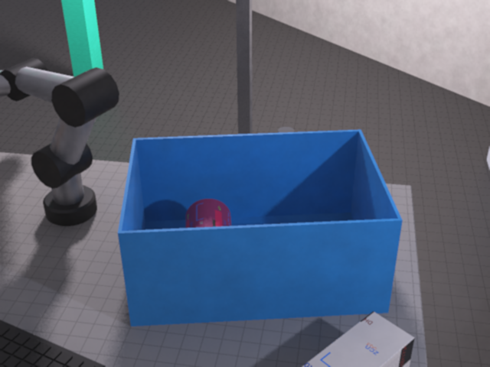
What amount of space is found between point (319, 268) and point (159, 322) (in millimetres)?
246

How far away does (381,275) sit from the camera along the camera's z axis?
0.92 metres

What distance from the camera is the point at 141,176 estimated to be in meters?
1.11

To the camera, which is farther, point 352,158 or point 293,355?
point 352,158

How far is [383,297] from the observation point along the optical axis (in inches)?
37.29

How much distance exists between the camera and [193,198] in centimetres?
113.9

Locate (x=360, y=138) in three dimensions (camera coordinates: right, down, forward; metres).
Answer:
(0.192, -0.074, 1.074)

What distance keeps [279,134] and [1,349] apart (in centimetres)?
53.2

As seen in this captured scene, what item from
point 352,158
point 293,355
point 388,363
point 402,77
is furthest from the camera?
point 402,77

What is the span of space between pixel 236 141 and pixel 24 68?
541mm

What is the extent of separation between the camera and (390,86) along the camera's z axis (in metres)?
3.68

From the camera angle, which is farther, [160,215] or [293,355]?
[160,215]

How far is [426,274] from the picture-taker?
2317 mm

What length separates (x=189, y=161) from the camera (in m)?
1.10

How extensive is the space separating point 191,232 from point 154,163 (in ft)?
0.88

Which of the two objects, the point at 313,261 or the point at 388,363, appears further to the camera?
the point at 313,261

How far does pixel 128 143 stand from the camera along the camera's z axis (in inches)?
123.67

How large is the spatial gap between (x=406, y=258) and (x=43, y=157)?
628 mm

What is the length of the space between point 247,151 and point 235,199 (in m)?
0.10

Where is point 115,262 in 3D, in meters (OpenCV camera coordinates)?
(-0.213, 0.130, 1.068)

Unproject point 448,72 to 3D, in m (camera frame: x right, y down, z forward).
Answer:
(1.123, -0.616, 3.590)

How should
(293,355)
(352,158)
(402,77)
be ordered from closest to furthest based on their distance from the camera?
1. (293,355)
2. (352,158)
3. (402,77)

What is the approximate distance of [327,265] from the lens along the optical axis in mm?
908
